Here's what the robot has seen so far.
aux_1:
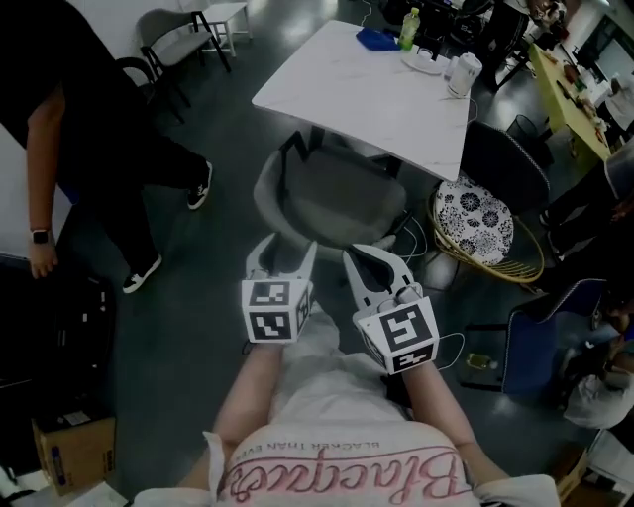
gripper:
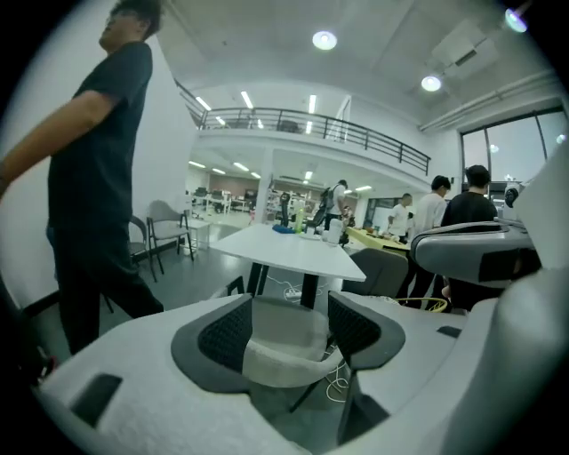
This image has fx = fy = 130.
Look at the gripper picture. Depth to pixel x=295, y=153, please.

11.6 ft

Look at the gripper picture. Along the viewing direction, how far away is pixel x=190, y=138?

5.6 ft

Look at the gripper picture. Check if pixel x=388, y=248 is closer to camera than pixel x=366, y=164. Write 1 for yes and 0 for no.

1

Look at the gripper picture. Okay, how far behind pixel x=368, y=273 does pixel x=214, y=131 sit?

8.0 ft

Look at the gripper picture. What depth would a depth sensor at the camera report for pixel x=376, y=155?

10.2 ft

